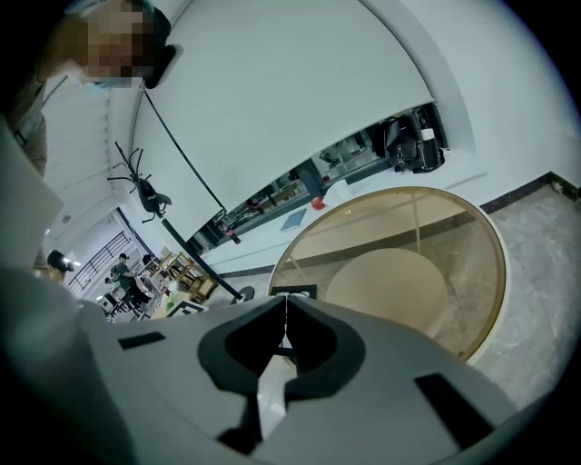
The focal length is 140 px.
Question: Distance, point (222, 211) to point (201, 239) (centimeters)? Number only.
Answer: 156.4

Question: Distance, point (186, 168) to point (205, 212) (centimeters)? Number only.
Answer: 50.8

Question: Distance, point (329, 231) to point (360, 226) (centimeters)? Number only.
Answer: 13.1

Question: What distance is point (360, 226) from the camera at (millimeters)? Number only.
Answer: 535

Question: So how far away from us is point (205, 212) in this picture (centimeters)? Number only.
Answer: 138.5

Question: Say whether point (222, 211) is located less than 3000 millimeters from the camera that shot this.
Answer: yes

